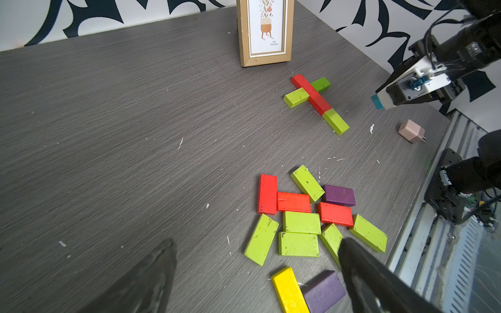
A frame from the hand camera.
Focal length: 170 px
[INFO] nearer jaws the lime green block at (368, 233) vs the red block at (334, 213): red block
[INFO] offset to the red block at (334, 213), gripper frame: 134 mm to the right, 133 mm down and 155 mm forward
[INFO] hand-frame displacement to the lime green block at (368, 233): 188 mm to the right, 159 mm down and 139 mm forward
